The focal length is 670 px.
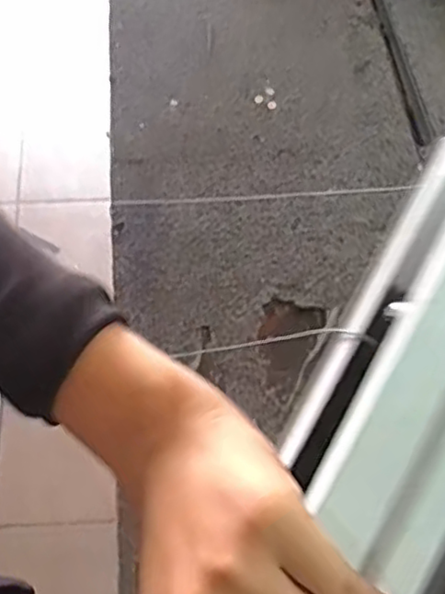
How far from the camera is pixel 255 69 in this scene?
23.28 inches

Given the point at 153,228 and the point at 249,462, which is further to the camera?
the point at 153,228

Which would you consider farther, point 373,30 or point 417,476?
point 373,30

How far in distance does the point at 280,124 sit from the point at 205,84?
3.04 inches

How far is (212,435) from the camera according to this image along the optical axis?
0.24 m

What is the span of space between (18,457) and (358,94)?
3.481 ft

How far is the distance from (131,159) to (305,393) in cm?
32.8

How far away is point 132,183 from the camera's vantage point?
0.53 metres

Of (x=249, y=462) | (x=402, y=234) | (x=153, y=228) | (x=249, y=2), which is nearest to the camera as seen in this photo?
(x=249, y=462)

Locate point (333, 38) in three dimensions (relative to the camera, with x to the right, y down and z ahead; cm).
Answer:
(10.1, -23.8, 61.4)

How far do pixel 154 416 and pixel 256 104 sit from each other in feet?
1.26

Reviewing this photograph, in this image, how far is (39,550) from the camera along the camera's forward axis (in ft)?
3.83

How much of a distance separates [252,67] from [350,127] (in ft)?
0.34

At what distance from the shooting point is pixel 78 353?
10.30 inches

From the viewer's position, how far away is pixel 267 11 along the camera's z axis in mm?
630

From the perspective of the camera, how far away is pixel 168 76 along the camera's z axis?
1.912 feet

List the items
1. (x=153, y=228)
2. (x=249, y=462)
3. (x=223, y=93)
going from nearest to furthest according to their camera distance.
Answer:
(x=249, y=462), (x=153, y=228), (x=223, y=93)

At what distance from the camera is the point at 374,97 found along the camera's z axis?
583 mm

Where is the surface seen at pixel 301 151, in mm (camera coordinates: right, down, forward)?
(64, -120, 553)

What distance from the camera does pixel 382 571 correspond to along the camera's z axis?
0.24 meters

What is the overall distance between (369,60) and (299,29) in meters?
0.07

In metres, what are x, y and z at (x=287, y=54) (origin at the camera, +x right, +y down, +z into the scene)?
(0.058, -0.218, 0.600)

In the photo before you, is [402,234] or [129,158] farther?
[129,158]
